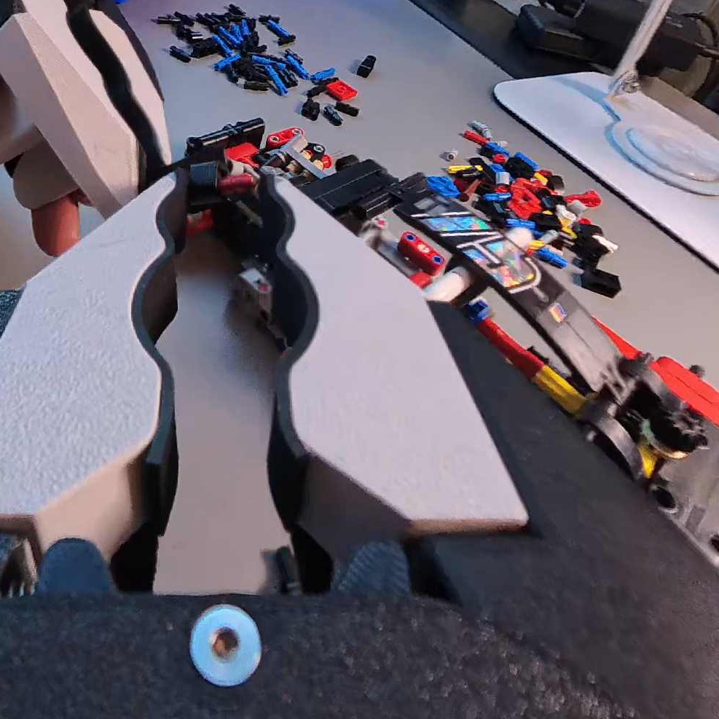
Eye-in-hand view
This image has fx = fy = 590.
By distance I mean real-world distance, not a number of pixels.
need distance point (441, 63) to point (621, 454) 0.369 m
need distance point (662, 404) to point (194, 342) 0.158 m
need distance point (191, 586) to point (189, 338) 0.087 m
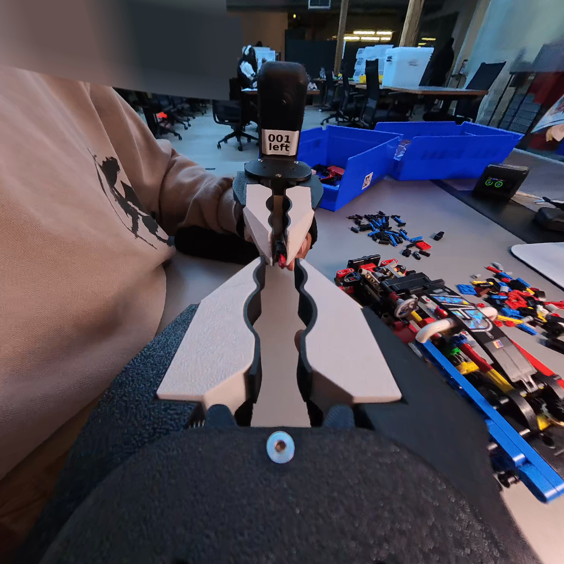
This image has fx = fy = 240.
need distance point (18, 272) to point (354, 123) 5.091 m
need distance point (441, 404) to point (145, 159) 0.427 m
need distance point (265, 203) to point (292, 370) 0.156 m
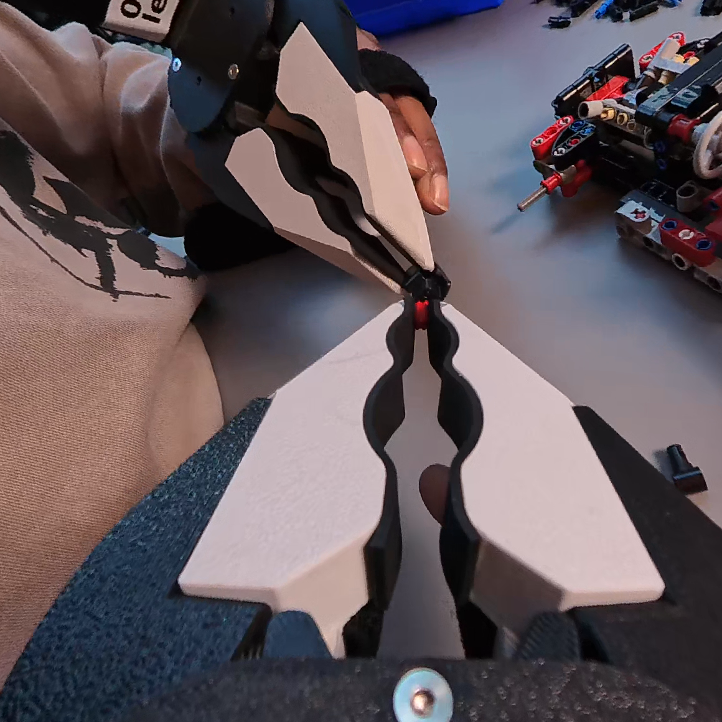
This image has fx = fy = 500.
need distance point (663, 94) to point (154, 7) 0.201 m
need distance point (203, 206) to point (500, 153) 0.207 m
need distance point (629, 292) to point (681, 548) 0.153 m
